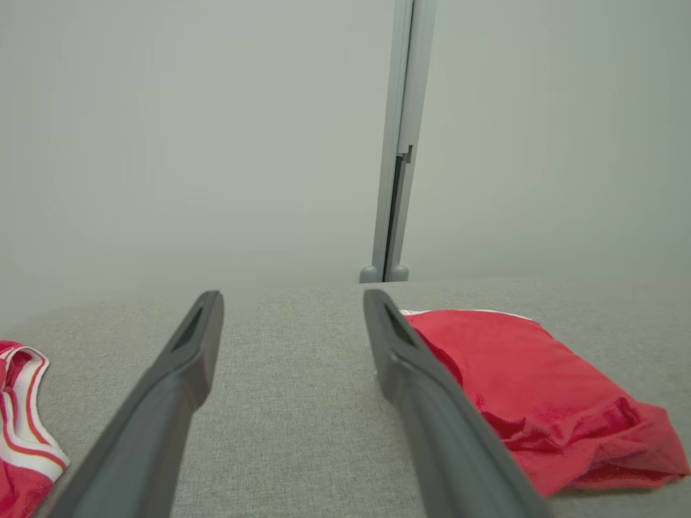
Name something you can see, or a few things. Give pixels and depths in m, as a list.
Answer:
- garment [525,375]: 0.252 m

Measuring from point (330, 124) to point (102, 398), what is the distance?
23.09 inches

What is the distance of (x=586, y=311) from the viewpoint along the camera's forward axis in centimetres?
43.5

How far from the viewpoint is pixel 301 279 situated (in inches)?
32.03

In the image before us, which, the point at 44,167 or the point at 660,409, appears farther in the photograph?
the point at 44,167

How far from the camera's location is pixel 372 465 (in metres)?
0.230

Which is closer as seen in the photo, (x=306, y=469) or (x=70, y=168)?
(x=306, y=469)

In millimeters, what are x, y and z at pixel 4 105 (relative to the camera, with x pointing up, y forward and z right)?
(278, 553, -604)

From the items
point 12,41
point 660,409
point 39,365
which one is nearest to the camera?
point 660,409

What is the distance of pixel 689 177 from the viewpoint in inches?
34.21

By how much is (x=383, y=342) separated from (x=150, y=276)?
78.8cm

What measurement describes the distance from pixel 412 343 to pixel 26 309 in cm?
97.3

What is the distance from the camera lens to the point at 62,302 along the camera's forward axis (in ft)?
2.362

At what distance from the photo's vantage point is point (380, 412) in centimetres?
27.1

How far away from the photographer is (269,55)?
0.617 m

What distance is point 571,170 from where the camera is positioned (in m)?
0.812

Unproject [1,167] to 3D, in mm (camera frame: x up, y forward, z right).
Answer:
(177, 590, -653)

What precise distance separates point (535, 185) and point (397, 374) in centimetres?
85.2
